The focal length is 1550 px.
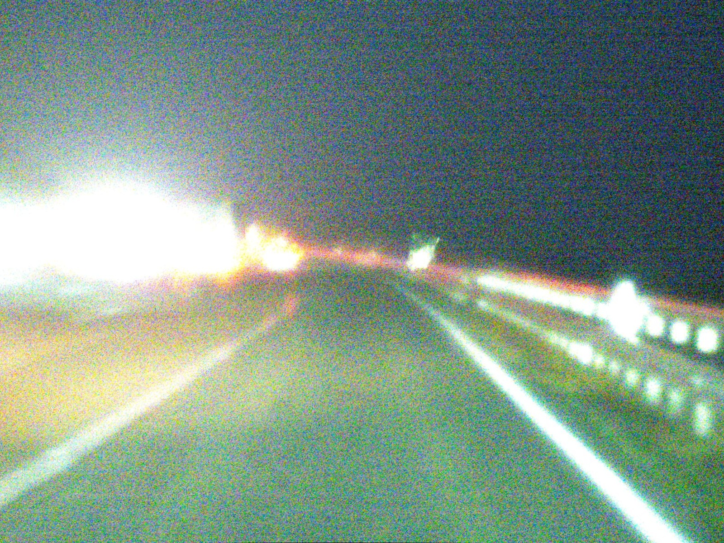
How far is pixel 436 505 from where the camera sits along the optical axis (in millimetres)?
9200

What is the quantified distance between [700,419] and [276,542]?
766 cm

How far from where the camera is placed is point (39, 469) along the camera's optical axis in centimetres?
1022

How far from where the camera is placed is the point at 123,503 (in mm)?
8977

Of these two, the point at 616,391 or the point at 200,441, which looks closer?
the point at 200,441

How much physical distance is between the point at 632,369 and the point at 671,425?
14.4ft

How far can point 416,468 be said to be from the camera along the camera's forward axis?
10.8 metres

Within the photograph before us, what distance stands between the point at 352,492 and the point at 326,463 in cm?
133

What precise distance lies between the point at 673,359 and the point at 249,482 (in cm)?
737

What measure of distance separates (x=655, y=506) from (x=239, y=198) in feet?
228

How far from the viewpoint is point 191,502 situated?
9.10 metres

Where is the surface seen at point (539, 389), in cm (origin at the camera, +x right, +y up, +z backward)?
(193, -128, -1692)

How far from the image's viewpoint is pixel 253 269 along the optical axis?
7847cm

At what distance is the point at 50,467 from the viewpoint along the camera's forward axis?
420 inches

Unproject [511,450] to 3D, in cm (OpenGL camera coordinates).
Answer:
(117, -139, -1212)

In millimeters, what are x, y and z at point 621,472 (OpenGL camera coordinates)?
(1795, -1378, -10764)

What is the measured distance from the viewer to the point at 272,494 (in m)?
9.61

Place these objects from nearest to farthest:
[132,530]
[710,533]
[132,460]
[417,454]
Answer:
1. [132,530]
2. [710,533]
3. [132,460]
4. [417,454]

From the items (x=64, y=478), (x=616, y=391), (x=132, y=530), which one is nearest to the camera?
(x=132, y=530)

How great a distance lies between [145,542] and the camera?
7920 mm

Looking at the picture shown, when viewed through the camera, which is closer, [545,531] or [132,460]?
[545,531]

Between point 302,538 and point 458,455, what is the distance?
3792mm
